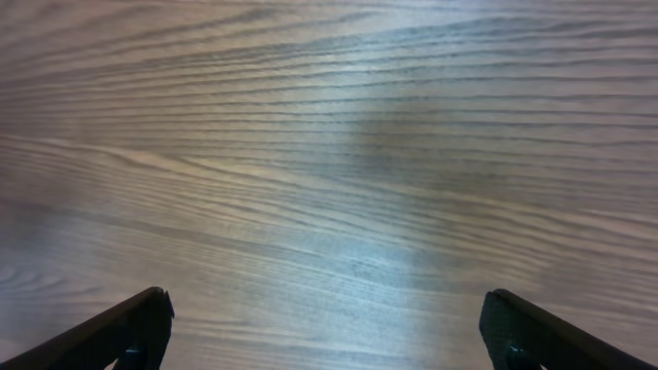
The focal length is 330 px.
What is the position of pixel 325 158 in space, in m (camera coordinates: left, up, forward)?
(0.000, 0.020, 0.265)

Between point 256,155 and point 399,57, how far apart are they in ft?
0.442

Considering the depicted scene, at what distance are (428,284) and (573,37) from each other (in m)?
0.201

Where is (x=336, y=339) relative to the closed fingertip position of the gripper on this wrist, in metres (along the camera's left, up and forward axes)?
(-0.010, -0.114, 0.222)

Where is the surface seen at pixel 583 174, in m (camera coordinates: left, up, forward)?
(-0.176, 0.006, 0.226)

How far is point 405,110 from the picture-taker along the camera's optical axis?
0.789 ft

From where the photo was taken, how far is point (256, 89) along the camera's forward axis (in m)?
0.261

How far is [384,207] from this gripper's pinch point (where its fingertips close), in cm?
17.8

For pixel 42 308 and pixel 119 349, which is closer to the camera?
pixel 119 349

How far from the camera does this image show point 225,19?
249mm

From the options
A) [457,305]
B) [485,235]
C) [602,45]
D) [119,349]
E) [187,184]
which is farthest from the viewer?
[187,184]

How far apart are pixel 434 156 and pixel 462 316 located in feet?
0.460

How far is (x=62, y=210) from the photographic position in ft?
1.134

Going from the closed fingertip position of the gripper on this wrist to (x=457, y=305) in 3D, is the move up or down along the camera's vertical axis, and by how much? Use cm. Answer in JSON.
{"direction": "down", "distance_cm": 6.7}

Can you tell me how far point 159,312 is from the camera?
8.9cm

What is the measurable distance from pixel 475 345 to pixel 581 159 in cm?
17.3

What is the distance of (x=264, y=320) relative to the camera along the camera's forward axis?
32.9cm

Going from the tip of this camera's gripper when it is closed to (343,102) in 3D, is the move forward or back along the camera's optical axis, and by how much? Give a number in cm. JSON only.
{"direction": "forward", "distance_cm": 15.4}

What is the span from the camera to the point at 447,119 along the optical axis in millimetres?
236

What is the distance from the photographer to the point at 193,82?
271 mm

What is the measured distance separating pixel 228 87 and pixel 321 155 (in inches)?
3.60

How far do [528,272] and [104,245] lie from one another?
40.1 cm

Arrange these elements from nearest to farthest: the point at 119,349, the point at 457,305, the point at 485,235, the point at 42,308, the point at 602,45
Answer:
the point at 119,349 → the point at 602,45 → the point at 485,235 → the point at 457,305 → the point at 42,308

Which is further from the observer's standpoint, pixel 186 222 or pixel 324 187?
pixel 186 222

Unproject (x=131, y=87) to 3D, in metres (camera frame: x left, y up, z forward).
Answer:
(0.168, 0.082, 0.285)

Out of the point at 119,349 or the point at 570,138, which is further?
the point at 570,138

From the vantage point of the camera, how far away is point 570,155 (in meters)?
0.225
